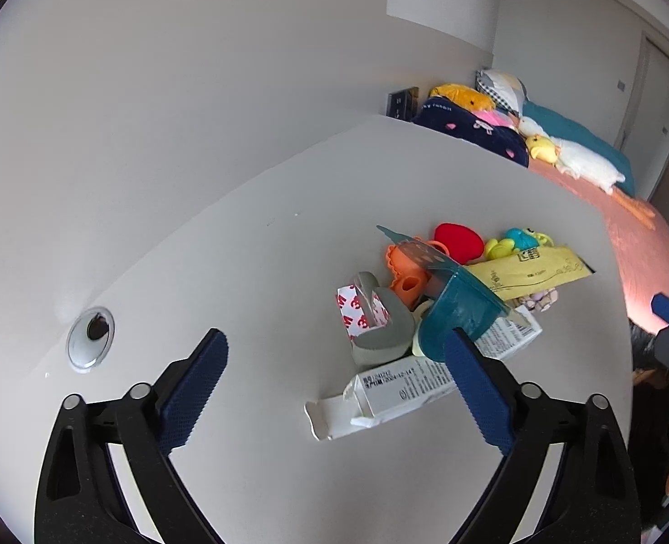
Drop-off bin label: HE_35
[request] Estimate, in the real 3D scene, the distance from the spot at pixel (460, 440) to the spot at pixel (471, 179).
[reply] 329 mm.
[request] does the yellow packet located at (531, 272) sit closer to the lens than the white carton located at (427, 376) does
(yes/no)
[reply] No.
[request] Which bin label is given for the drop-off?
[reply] HE_35
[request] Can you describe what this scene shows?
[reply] A pile of small items, including a white box, a yellow packet, a teal translucent object and some colourful toy-like pieces, sits on a pale tabletop. Two dark gripper fingers reach in from the bottom of the view. In the background there is a bed with plush toys and cushions on it.
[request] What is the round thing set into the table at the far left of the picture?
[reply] A metallic ring with a dark opening
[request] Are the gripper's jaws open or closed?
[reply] The gripper is open.
